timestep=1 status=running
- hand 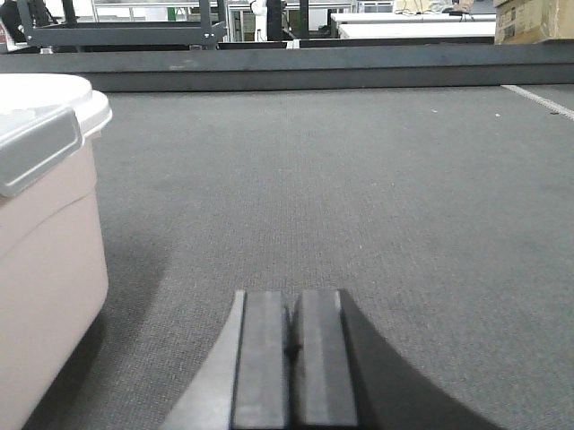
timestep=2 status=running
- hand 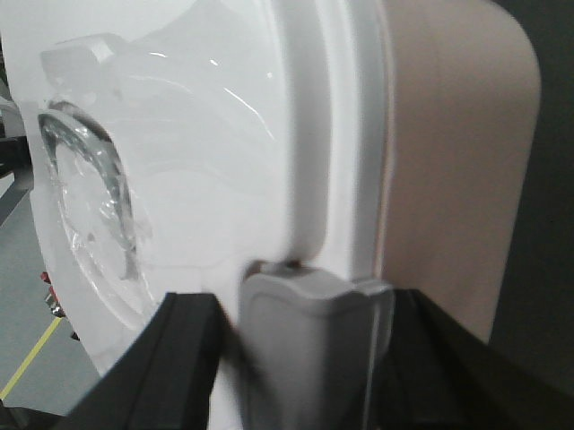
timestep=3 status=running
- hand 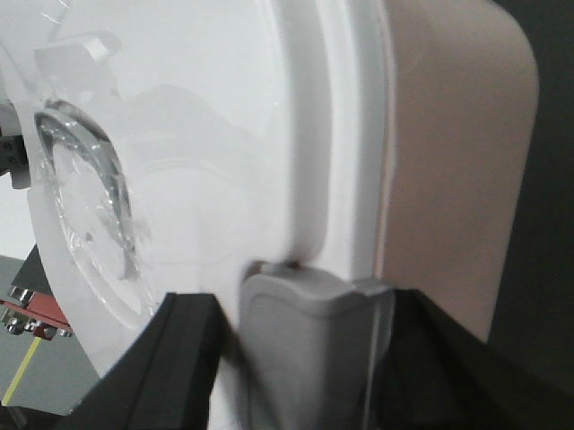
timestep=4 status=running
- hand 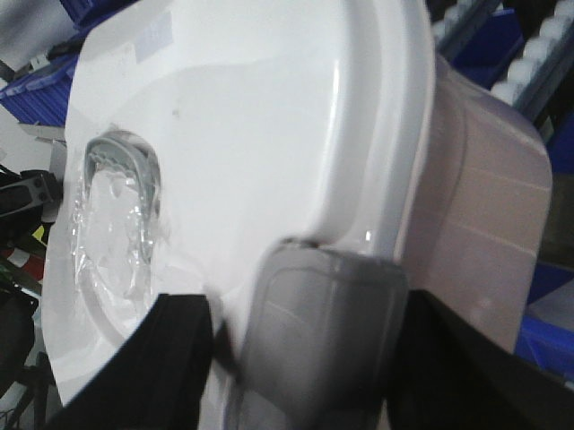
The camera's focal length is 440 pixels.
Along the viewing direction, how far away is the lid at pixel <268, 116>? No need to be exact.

115 mm or so.

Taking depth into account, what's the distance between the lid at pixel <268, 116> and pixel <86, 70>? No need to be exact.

They're about 183 mm apart.

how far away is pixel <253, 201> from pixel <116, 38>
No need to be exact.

I'd say 148 mm.

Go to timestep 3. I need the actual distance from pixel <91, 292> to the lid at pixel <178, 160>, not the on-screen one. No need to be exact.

I get 169 mm.

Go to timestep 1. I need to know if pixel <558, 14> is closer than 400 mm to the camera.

No

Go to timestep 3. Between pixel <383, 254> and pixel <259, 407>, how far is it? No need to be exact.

It's about 49 mm.

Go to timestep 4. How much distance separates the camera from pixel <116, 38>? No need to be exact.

I'd say 218 mm.

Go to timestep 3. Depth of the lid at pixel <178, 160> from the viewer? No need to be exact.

Close to 111 mm.

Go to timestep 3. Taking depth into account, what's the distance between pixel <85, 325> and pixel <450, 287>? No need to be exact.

About 248 mm.

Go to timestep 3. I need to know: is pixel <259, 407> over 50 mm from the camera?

Yes

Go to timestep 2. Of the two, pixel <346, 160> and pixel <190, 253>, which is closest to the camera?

The nearer one is pixel <346, 160>.

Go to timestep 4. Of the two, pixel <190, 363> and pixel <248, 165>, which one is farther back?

That's pixel <248, 165>.

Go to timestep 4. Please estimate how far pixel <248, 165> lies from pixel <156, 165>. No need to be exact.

Straight line: 56 mm.

